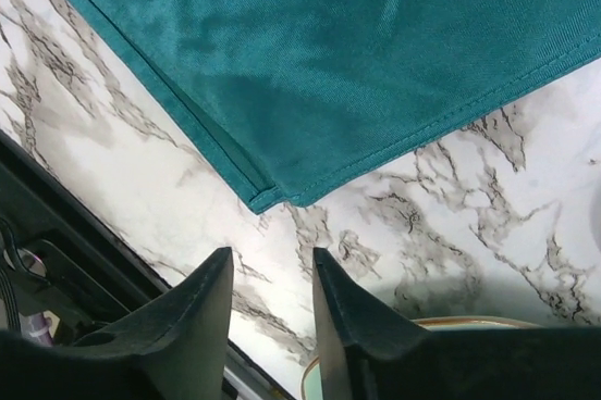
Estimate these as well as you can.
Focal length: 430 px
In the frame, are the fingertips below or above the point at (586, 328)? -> above
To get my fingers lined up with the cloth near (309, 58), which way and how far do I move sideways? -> 1.4 cm right
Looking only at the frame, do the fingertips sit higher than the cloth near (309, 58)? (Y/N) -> N
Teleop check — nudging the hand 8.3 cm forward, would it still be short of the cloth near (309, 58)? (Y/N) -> N
